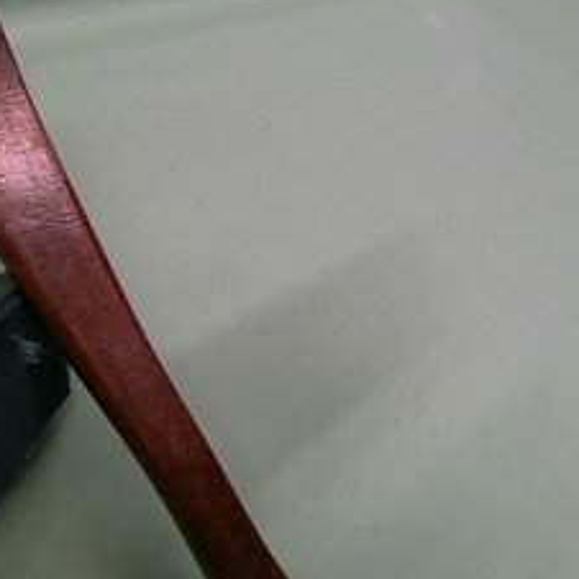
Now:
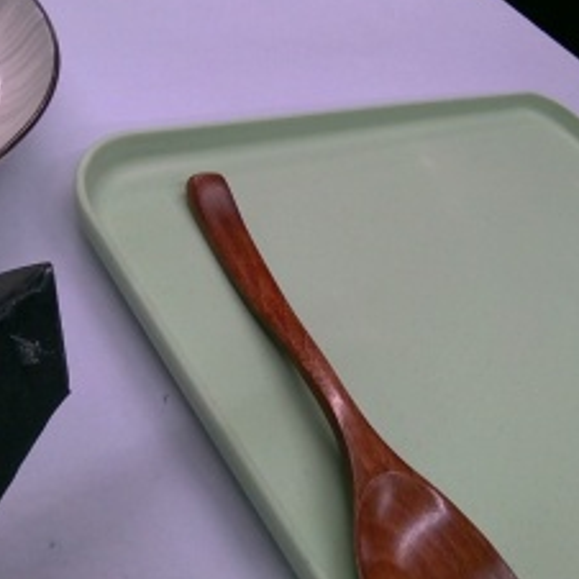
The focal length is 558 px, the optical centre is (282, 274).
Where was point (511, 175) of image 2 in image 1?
[549, 41]
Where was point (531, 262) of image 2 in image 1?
[568, 184]
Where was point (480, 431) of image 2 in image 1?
[475, 490]
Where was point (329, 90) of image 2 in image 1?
out of view
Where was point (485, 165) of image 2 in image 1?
[515, 26]
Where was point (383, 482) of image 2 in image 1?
out of view
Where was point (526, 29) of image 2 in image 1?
out of view
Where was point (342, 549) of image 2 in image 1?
out of view
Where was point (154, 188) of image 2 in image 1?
out of view
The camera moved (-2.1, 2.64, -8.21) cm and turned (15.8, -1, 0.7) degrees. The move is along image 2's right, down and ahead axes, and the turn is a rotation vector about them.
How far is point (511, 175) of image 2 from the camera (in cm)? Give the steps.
In image 1: (549, 41)
Lens distortion: small
Corrected for the turn = (549, 41) rotated by (-15.8, 1, -0.7) degrees = (540, 203)
Disparity in x = 540 - 511 = 29 px
Pixels from centre = 540 - 282 = 258 px
Depth = (focal length × move right - pixels from centre × move ahead) / disparity = (558 × (-2.1) - 258 × (-8.21)) / 29 = (-1171.8 - (-2118.18)) / 29 = 946.38 / 29 = 32.6 cm
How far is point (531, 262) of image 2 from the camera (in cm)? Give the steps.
In image 1: (568, 184)
Lens distortion: small
Corrected for the turn = (568, 184) rotated by (-15.8, 1, -0.7) degrees = (578, 335)
Disparity in y = 335 - 262 = 73 px
Pixels from centre = 335 - 274 = 61 px
Depth = (focal length × move down - pixels from centre × move ahead) / disparity = (558 × 2.64 - 61 × (-8.21)) / 73 = (1473.12 - (-500.81)) / 73 = 1973.93 / 73 = 27.0 cm
